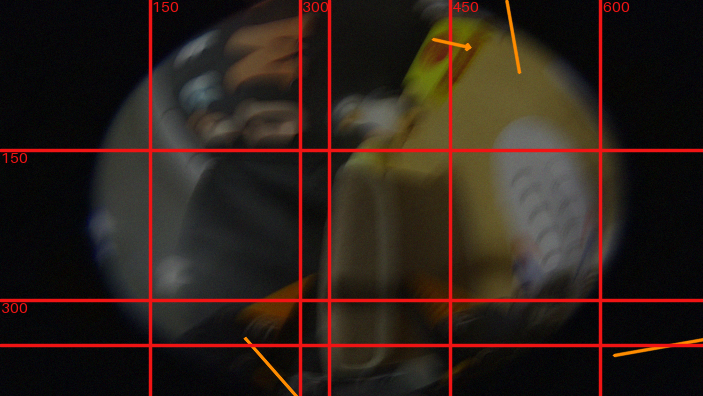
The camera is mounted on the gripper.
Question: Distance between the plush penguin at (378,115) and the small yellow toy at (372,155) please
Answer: roughly 13.9 centimetres

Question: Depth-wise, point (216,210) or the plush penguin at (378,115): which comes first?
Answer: the plush penguin at (378,115)

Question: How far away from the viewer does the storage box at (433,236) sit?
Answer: roughly 17.8 centimetres

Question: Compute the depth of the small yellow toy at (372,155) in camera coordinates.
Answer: roughly 49.9 centimetres

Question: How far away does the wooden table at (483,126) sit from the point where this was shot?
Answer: roughly 18.3 centimetres

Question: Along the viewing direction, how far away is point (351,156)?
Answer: roughly 98.2 centimetres

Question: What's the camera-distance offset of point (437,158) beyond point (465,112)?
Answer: roughly 8.4 centimetres

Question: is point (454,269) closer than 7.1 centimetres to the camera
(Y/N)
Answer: N

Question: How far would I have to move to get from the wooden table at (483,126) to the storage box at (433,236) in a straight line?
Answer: roughly 18.9 centimetres

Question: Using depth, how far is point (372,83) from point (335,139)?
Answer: roughly 39.0 centimetres

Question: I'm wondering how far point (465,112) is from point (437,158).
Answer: roughly 11.5 centimetres

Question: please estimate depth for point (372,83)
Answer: roughly 51.9 centimetres

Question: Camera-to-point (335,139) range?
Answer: roughly 85.1 centimetres

